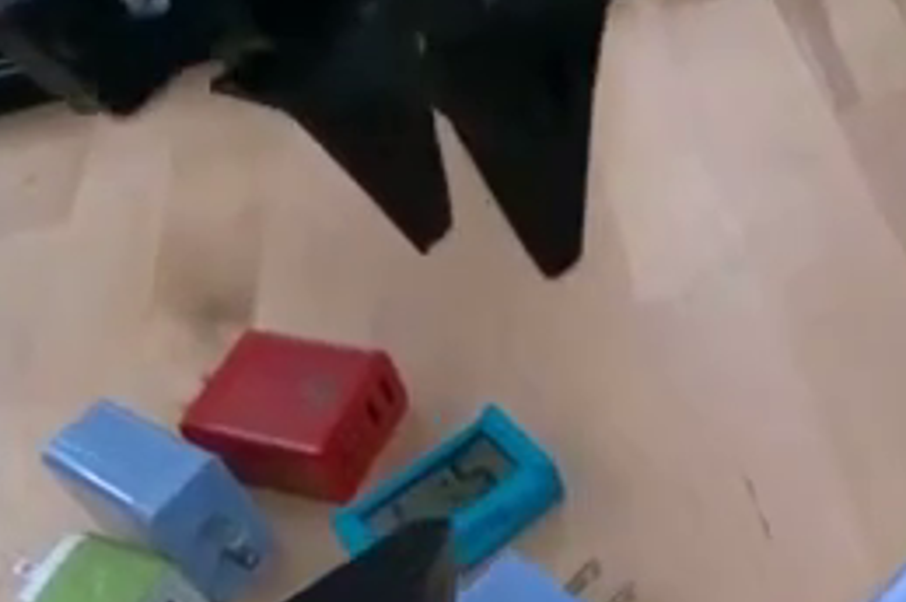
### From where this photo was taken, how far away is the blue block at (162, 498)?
12.4in

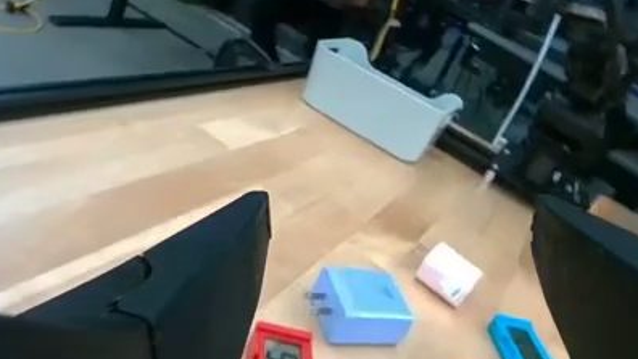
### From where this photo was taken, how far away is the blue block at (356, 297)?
13.4in

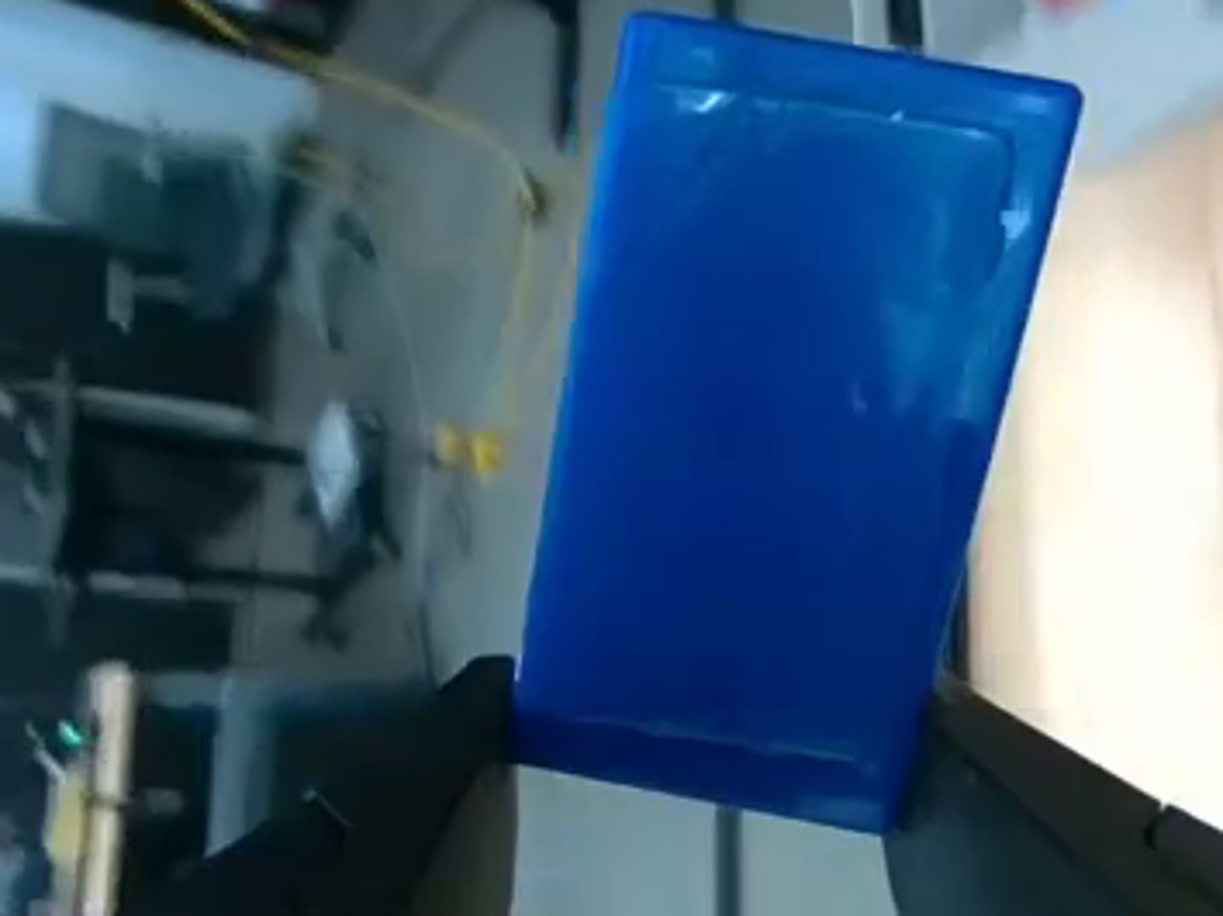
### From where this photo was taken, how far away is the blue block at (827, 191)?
3.2in

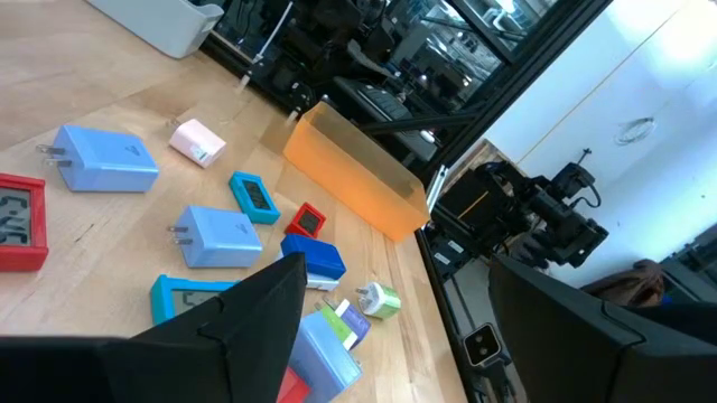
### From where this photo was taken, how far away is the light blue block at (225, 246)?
11.2in

